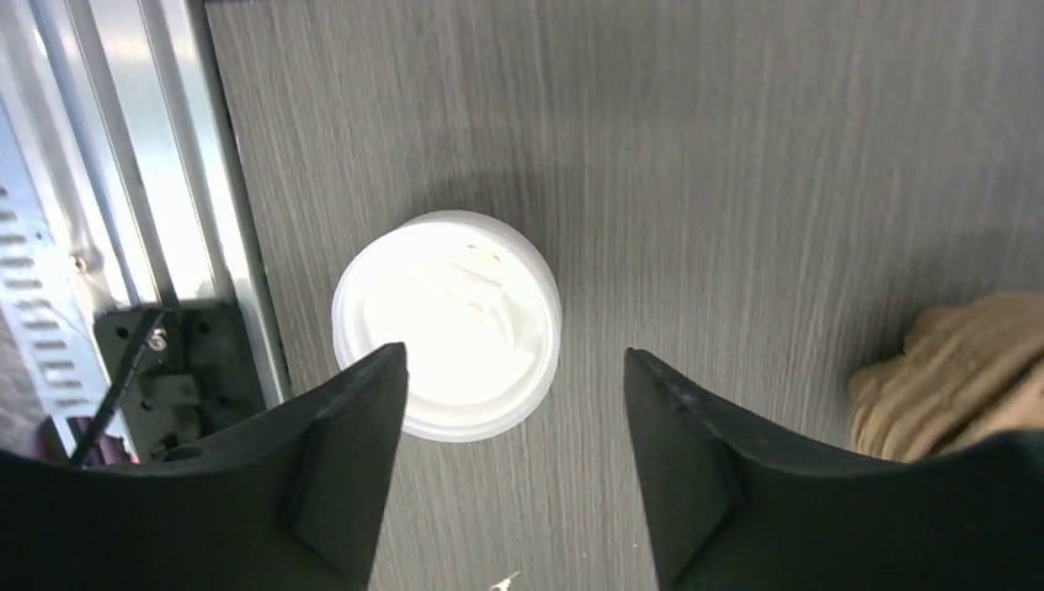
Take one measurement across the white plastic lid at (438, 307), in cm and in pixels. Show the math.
Real size ~ 9.2 cm
Endpoints: (373, 242), (536, 405)
Size in pixels = sqrt((536 - 373)**2 + (405 - 242)**2) = 231 px
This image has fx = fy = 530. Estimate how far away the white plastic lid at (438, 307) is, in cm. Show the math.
Depth = focal length * real size / size in pixels = 530 * 9.2 / 231 = 21.1 cm
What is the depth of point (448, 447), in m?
0.288
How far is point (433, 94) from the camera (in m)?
0.231
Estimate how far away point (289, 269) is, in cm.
25.7
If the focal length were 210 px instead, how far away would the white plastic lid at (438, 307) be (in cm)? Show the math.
Depth = focal length * real size / size in pixels = 210 * 9.2 / 231 = 8.4 cm
